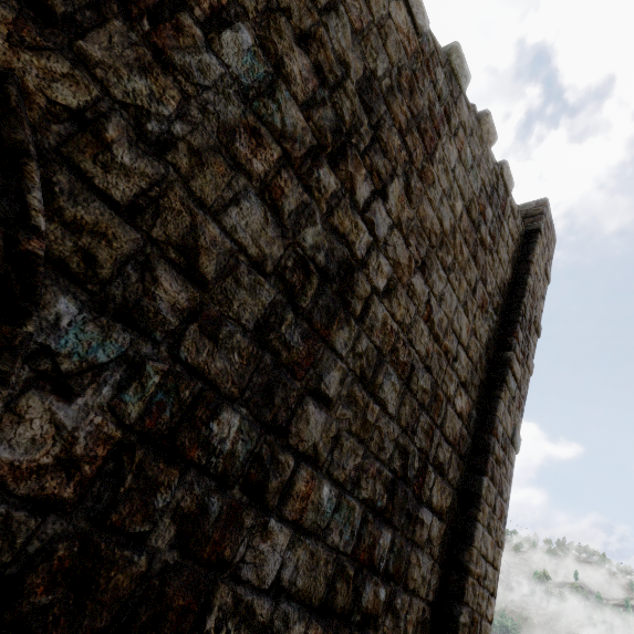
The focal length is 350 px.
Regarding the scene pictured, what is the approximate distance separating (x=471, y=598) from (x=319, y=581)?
9.49 ft

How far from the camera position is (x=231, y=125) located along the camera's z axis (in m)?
2.66

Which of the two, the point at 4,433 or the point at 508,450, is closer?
the point at 4,433

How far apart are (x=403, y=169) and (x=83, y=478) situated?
14.4 feet

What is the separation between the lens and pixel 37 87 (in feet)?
6.00

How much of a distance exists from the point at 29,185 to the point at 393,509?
416 centimetres

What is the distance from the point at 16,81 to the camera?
1761 mm

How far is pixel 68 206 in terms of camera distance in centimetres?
190

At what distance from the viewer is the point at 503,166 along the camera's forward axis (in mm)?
7151

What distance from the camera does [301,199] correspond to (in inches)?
124

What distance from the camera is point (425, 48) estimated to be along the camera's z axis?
498 cm

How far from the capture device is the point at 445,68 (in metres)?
5.44

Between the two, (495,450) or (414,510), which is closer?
(414,510)

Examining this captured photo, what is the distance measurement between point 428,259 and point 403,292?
0.84 m

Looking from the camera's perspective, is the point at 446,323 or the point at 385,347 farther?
the point at 446,323

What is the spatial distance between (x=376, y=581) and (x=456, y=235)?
15.4 ft

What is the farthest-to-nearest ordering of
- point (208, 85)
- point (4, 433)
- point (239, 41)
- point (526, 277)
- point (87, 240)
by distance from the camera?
point (526, 277) → point (239, 41) → point (208, 85) → point (87, 240) → point (4, 433)

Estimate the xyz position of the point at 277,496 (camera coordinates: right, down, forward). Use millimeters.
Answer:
(-308, 1402, 2730)

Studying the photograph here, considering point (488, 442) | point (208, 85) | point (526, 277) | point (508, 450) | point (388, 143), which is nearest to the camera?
point (208, 85)

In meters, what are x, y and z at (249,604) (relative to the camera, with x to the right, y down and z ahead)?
(-0.48, 2.06, 2.48)

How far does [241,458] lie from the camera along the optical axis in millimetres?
2528

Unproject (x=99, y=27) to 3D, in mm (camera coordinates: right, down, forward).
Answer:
(-1217, -1620, 2046)

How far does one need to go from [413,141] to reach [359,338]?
2.83 meters
